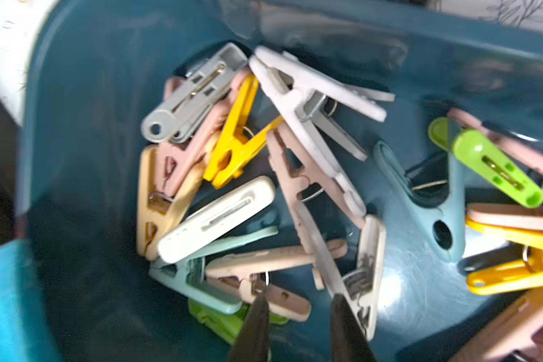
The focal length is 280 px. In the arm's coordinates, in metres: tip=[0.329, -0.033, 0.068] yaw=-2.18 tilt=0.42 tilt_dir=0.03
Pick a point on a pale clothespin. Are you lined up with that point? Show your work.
Pale clothespin: pixel (235, 271)
Spot straight below the gripper: (316, 263)
Error right in the picture: about -0.041 m
Error up in the picture: about -0.011 m
Picture right, in the arm's axes = (cos(yaw), sin(yaw)) = (cos(-2.18), sin(-2.18)) = (-0.572, -0.820)
Picture up, in the arm's axes = (-sin(yaw), cos(yaw)) = (0.820, -0.572)
Move = error right * picture right + error up * picture up = -0.041 * (-0.572, -0.820) + (-0.011) * (0.820, -0.572) = (0.014, 0.040) m
New position = tip + move = (0.329, -0.033) + (0.014, 0.040) = (0.343, 0.007) m
Distance to move = sqrt(0.014^2 + 0.040^2) = 0.042 m
Lined up (within 0.02 m)? 0.042 >= 0.02, so no
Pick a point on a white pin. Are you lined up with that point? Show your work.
White pin: pixel (229, 210)
Spot straight below the gripper: (316, 263)
Error right in the picture: about -0.042 m
Error up in the picture: about 0.020 m
Picture right, in the arm's axes = (cos(yaw), sin(yaw)) = (cos(-2.18), sin(-2.18)) = (-0.572, -0.820)
Picture up, in the arm's axes = (-sin(yaw), cos(yaw)) = (0.820, -0.572)
Move = error right * picture right + error up * picture up = -0.042 * (-0.572, -0.820) + 0.020 * (0.820, -0.572) = (0.040, 0.023) m
New position = tip + move = (0.329, -0.033) + (0.040, 0.023) = (0.369, -0.010) m
Distance to move = sqrt(0.040^2 + 0.023^2) = 0.046 m
Lined up (within 0.02 m)? 0.046 >= 0.02, so no
